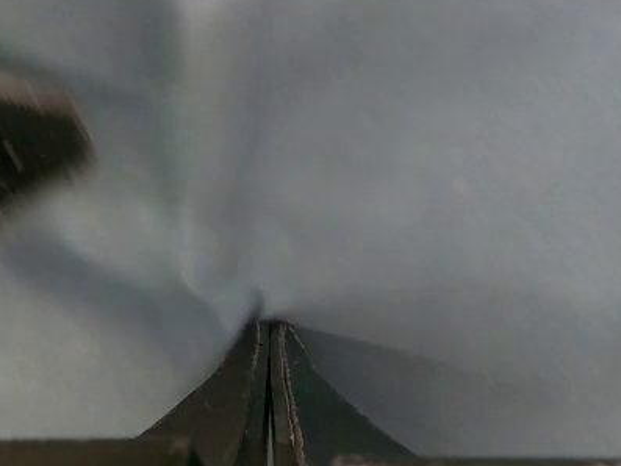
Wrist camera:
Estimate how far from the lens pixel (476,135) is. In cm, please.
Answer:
The depth is 12.4 centimetres.
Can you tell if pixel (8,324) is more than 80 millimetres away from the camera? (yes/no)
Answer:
Yes
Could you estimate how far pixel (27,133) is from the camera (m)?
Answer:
The depth is 0.090 metres.
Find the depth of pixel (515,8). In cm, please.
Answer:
It's about 11.7 centimetres away.
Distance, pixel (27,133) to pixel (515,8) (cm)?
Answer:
I get 8.8 centimetres.
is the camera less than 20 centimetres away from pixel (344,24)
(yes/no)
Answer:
Yes
